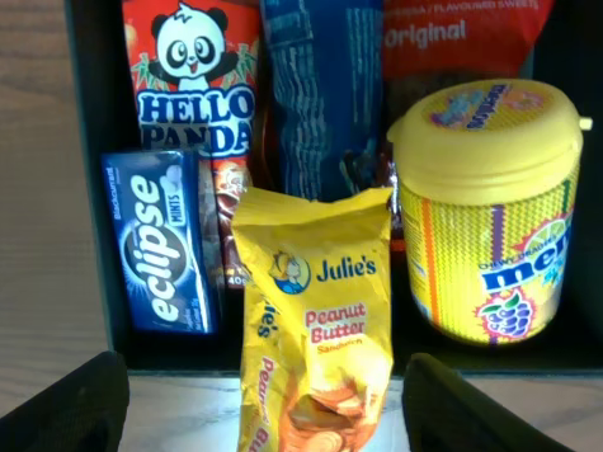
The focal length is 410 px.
Getting the fingertips onto the yellow packet at x=311, y=245 requires moving 16 mm right, 11 mm up and 44 mm forward.
The distance from the fingertips to the blue packet at x=159, y=179 is 84 mm.
Along the tool axis, the container at x=485, y=140 sits beyond the tool tip by 48 mm.
